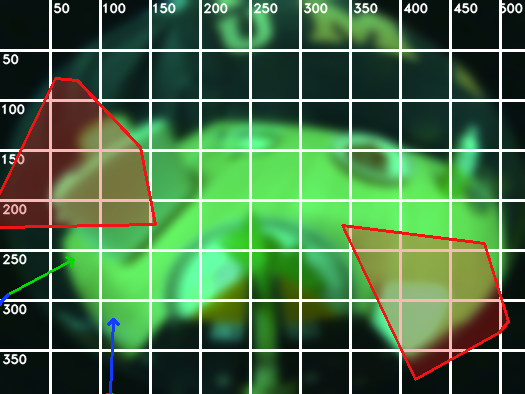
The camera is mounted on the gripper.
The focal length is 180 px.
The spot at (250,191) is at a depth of 30.9 cm.
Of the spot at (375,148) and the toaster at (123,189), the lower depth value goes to the toaster at (123,189).
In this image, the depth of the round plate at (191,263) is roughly 18.3 cm.
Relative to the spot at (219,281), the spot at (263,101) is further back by 56.2 cm.
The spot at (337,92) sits 47.8 cm from the camera.
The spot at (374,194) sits 26.8 cm from the camera.
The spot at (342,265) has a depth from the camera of 15.3 cm.
